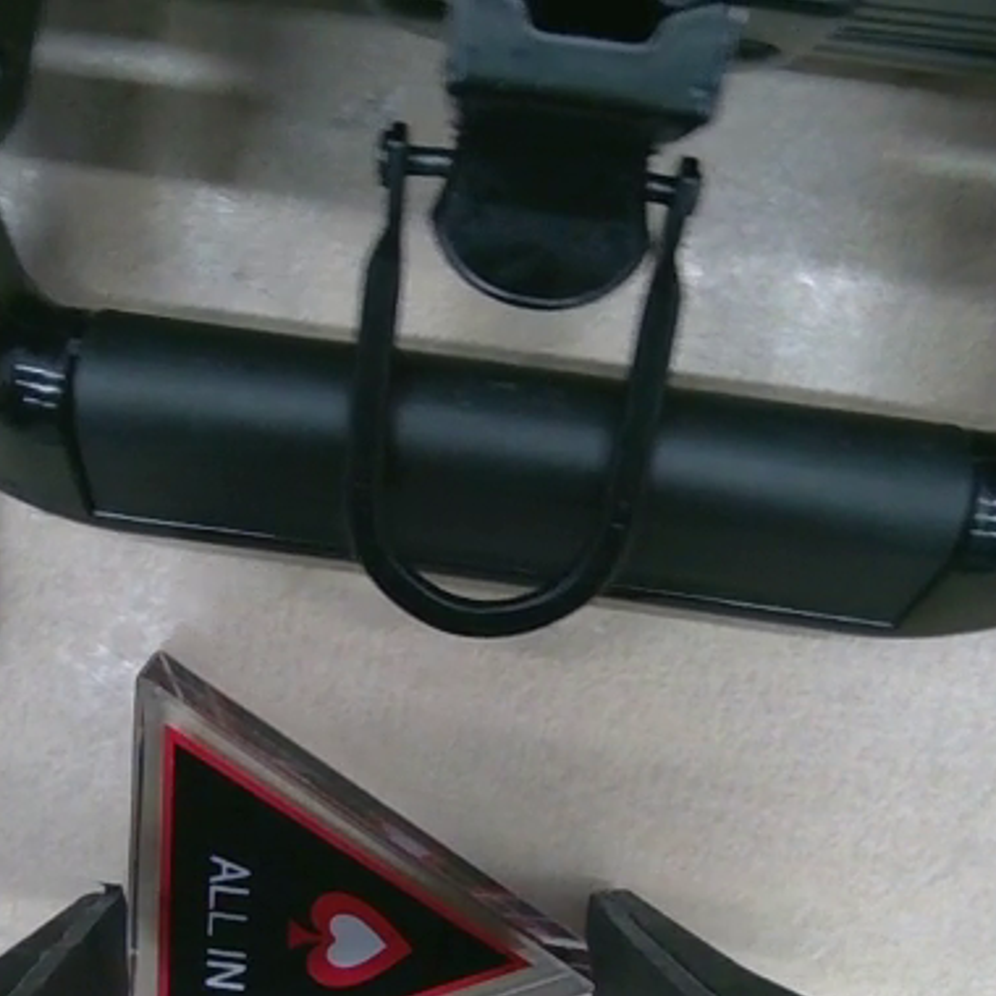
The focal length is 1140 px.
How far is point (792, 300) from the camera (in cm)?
12.5
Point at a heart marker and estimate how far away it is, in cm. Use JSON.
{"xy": [331, 944], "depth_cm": 14.7}
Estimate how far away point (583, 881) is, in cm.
15.1
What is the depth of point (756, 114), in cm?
11.9
